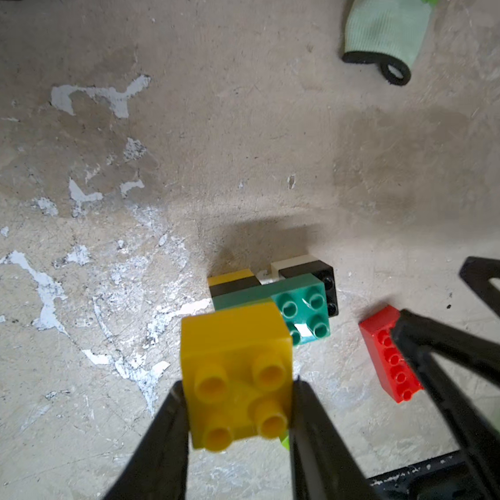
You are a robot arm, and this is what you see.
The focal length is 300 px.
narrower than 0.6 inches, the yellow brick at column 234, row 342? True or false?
False
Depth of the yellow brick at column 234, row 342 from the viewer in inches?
3.3
